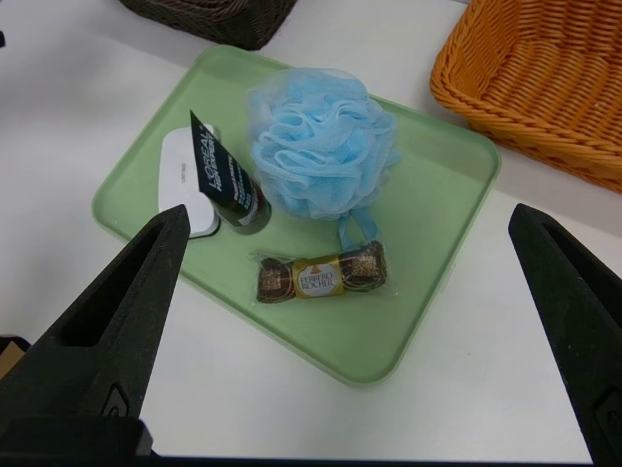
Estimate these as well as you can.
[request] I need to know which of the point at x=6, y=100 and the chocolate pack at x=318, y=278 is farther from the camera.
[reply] the point at x=6, y=100
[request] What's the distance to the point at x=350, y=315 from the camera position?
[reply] 38.4 cm
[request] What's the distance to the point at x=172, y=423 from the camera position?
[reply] 38.4 cm
